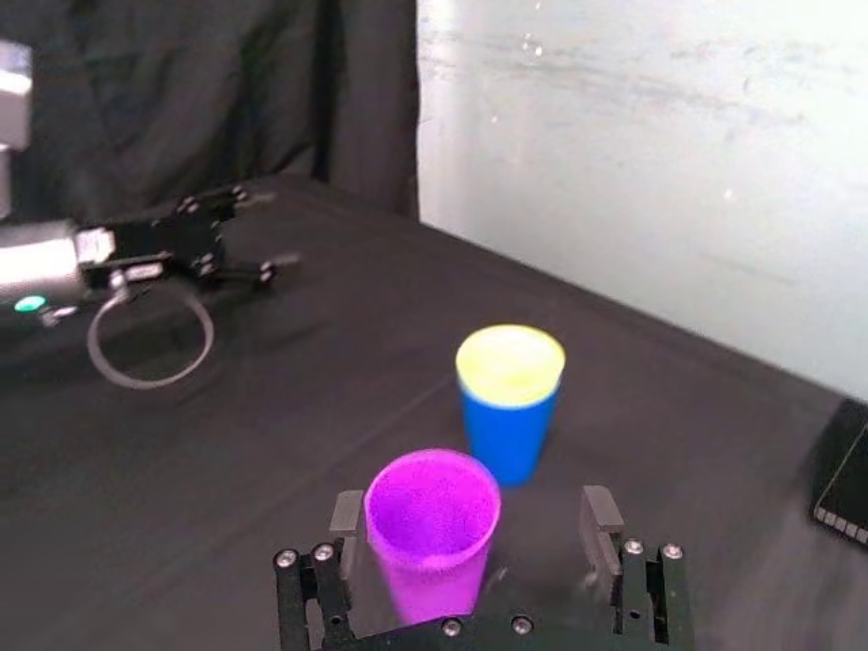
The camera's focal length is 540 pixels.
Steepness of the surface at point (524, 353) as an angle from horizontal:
3°
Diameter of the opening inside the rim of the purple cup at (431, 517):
0.060 m
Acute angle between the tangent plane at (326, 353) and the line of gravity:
90°
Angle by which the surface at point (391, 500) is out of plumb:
6°
